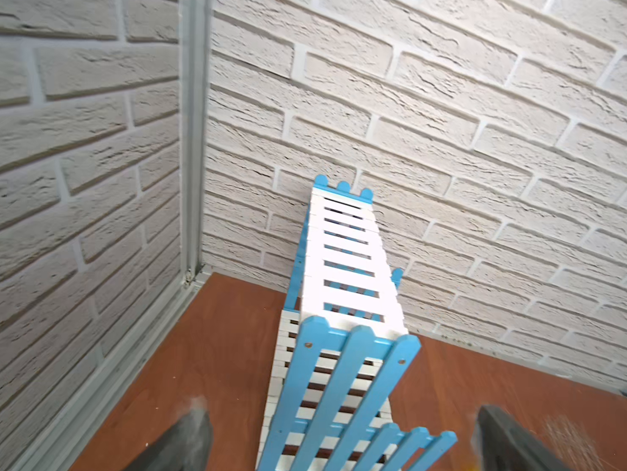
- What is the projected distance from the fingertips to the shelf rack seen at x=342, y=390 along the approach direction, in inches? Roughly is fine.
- The shelf rack seen at x=342, y=390: 5 inches.
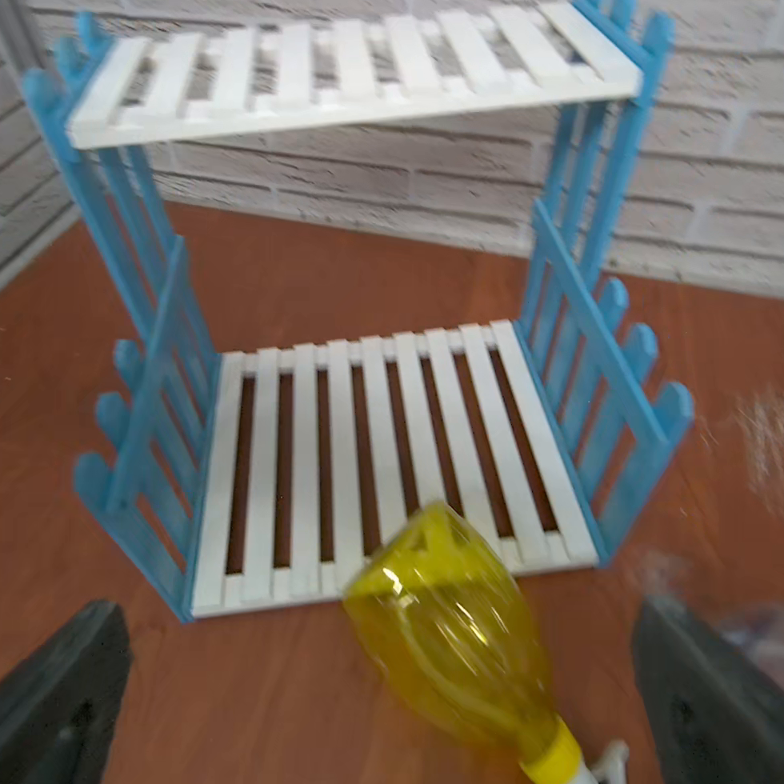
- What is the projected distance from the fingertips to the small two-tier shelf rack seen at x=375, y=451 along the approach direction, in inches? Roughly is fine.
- The small two-tier shelf rack seen at x=375, y=451: 11 inches.
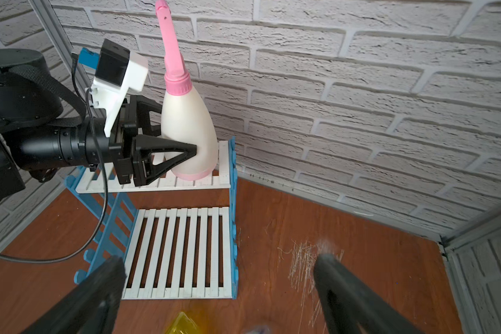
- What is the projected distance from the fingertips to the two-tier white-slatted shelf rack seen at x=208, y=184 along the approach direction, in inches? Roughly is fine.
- The two-tier white-slatted shelf rack seen at x=208, y=184: 9 inches.
